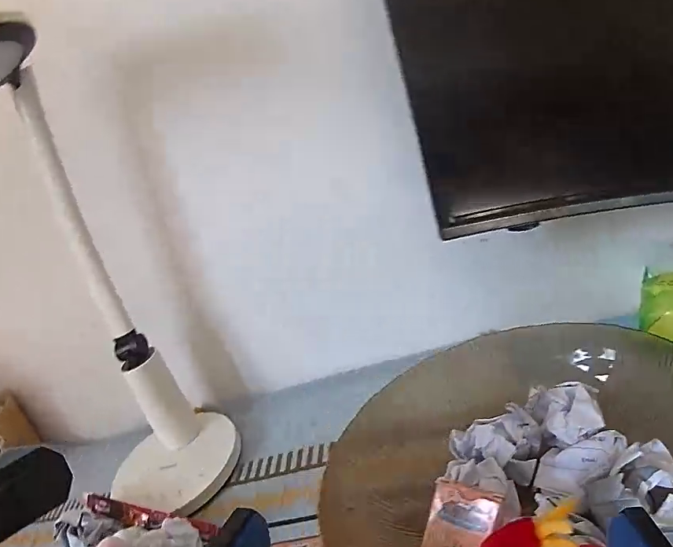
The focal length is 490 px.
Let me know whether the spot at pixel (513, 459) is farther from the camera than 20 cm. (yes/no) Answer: yes
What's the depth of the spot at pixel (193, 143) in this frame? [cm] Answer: approx. 44.8 cm
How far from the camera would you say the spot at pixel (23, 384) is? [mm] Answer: approx. 564 mm
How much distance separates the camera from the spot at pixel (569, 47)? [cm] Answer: approx. 29.3 cm
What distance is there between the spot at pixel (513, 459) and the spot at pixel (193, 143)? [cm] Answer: approx. 39.2 cm
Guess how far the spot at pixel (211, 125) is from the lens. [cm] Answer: approx. 44.1 cm
